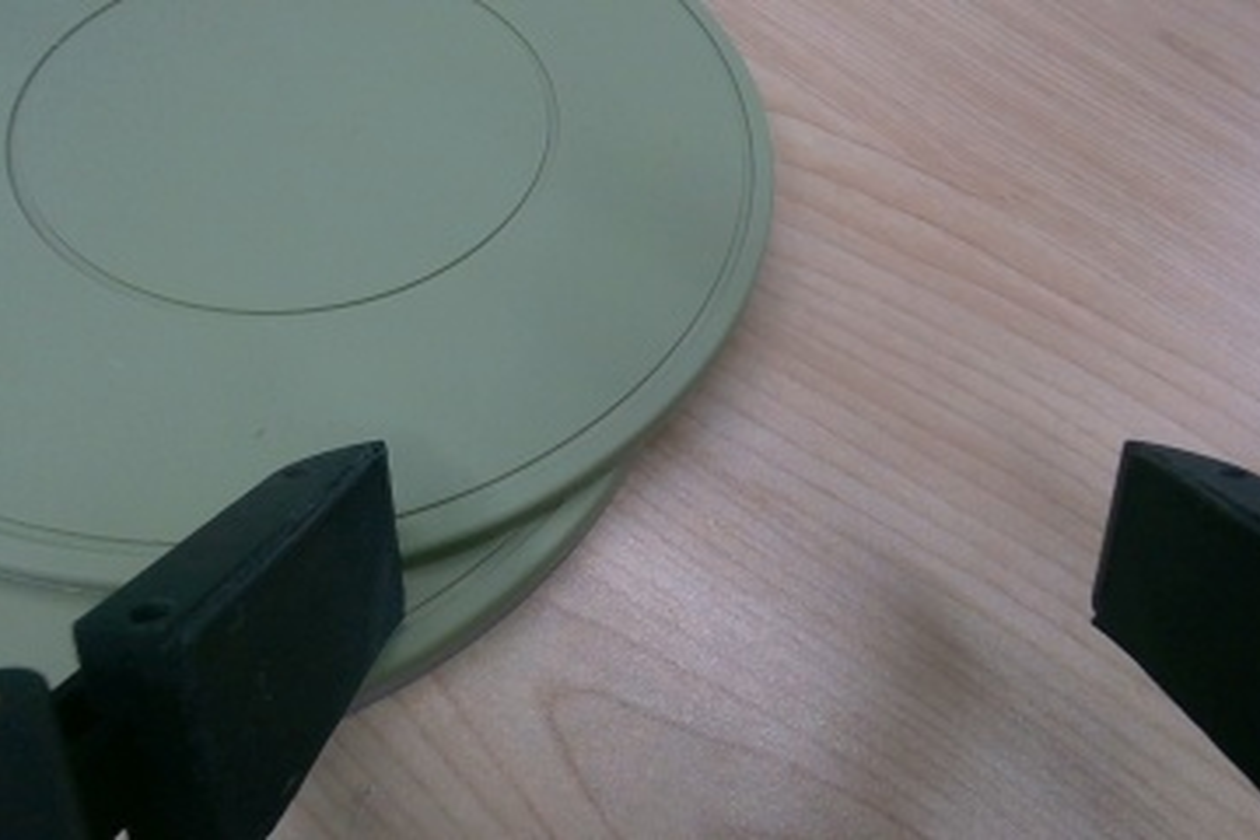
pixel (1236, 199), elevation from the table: 0.0 cm.
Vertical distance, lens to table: 11.3 cm.
